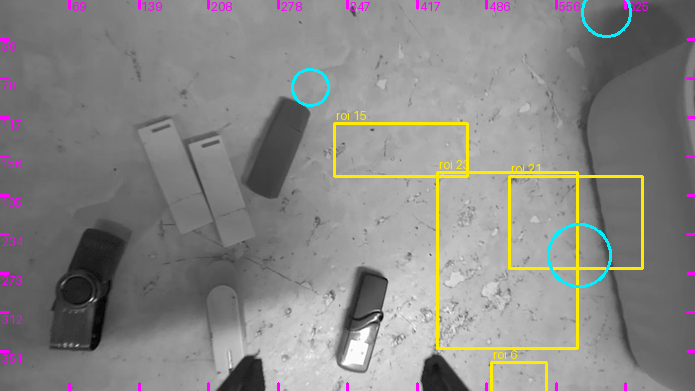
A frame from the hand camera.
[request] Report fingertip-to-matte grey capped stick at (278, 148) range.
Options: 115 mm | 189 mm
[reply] 115 mm
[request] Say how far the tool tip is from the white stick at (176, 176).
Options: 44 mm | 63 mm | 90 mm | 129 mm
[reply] 129 mm
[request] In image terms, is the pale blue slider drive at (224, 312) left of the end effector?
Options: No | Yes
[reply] Yes
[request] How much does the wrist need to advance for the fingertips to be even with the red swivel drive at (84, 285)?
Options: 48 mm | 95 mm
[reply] 48 mm
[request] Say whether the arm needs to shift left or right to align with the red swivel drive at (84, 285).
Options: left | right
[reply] left
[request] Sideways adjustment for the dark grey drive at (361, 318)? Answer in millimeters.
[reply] 8 mm right
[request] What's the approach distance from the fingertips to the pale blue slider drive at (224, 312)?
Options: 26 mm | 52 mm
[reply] 52 mm
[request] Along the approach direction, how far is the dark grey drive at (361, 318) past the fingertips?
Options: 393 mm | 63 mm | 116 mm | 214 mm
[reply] 63 mm
